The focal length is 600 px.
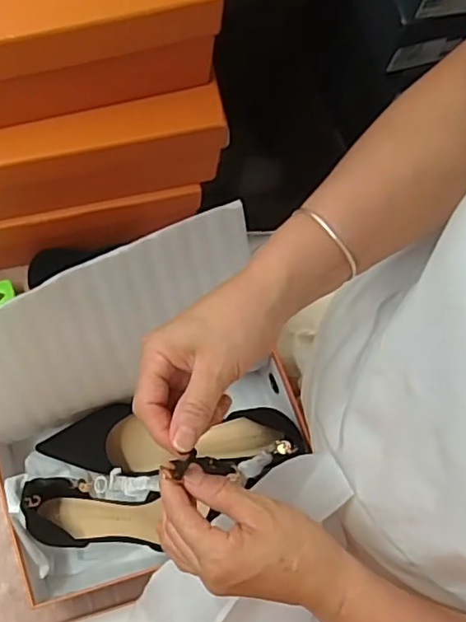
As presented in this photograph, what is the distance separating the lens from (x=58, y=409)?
52.5 centimetres

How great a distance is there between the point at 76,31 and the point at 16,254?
0.269 metres

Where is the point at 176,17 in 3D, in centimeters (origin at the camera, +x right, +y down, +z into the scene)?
(-4.5, -21.0, 47.0)

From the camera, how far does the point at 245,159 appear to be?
4.357 ft

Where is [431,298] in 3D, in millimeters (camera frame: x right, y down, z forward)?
(100, -4, 332)

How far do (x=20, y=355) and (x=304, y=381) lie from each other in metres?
0.269

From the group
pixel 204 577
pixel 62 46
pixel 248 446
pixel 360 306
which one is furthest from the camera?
pixel 248 446

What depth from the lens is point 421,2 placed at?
851mm

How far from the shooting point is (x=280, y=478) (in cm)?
49.3

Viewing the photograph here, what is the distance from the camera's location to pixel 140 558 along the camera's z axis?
1.875 feet

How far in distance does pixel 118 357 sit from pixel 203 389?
0.175 m

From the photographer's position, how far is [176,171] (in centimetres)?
59.5

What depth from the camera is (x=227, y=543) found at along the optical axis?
349 mm

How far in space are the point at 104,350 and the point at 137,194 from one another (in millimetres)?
183

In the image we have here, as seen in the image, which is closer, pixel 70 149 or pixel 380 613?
pixel 380 613

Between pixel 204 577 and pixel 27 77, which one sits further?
pixel 27 77

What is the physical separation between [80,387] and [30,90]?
0.246 meters

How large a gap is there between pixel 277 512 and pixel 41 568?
10.54 inches

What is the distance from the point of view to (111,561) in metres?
0.564

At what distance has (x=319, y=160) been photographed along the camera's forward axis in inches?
53.20

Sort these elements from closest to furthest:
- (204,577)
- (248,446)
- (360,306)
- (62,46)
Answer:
1. (204,577)
2. (62,46)
3. (360,306)
4. (248,446)

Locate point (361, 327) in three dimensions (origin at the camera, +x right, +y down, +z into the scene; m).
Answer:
(0.099, 0.016, 0.494)

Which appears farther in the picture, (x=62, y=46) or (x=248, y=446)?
(x=248, y=446)
